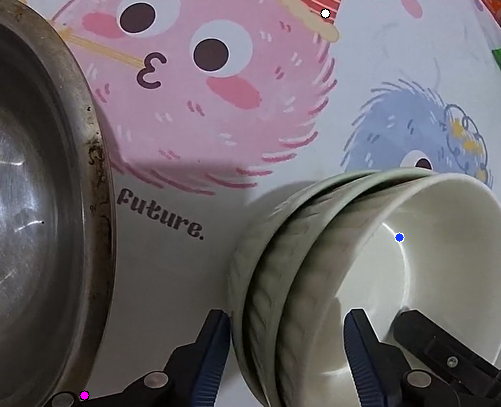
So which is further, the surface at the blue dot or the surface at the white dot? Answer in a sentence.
Of the surface at the blue dot and the surface at the white dot, the more remote from the camera is the surface at the white dot.

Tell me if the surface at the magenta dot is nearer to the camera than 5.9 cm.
no

